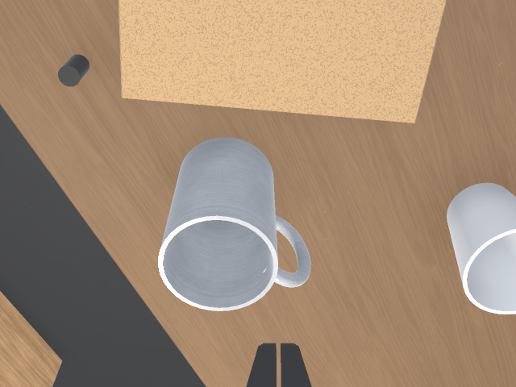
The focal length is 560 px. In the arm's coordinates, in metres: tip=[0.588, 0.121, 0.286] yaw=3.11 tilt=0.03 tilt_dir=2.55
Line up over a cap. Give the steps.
Cap: pixel (73, 70)
Going straight down, the gripper lands at: (264, 28)
Gap right in the picture: about -0.130 m
Gap up in the picture: about -0.031 m
Picture right, in the arm's axes = (cos(yaw), sin(yaw)) = (cos(3.11), sin(3.11)) = (-1.000, 0.032)
Picture up, in the arm's axes = (-sin(yaw), cos(yaw)) = (-0.032, -1.000)
Move = gap right * picture right + gap up * picture up = -0.130 * (-1.000, 0.032) + (-0.031) * (-0.032, -1.000) = (0.131, 0.027) m
Target = tip + move = (0.588, 0.121) + (0.131, 0.027) = (0.719, 0.148) m
Distance to move = sqrt(0.131^2 + 0.027^2) = 0.134 m
Lined up already (within 0.02 m)? 0.134 >= 0.02, so no
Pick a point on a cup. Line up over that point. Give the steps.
Cup: pixel (510, 259)
Going straight down, the gripper lands at: (264, 28)
Gap right in the picture: about 0.194 m
Gap up in the picture: about -0.195 m
Picture right, in the arm's axes = (cos(yaw), sin(yaw)) = (cos(3.11), sin(3.11)) = (-1.000, 0.032)
Picture up, in the arm's axes = (-sin(yaw), cos(yaw)) = (-0.032, -1.000)
Move = gap right * picture right + gap up * picture up = 0.194 * (-1.000, 0.032) + (-0.195) * (-0.032, -1.000) = (-0.188, 0.201) m
Target = tip + move = (0.588, 0.121) + (-0.188, 0.201) = (0.400, 0.322) m
Distance to move = sqrt((-0.188)^2 + 0.201^2) = 0.275 m
Lined up already (within 0.02 m)? 0.275 >= 0.02, so no
